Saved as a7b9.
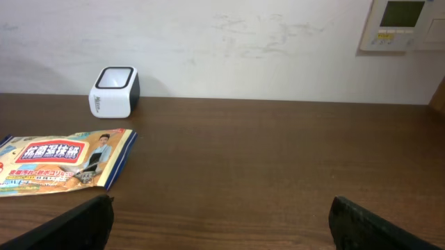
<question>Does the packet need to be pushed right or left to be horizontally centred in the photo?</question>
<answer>Right.</answer>
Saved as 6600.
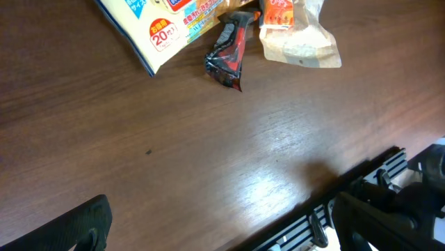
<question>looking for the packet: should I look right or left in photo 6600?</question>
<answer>Right.</answer>
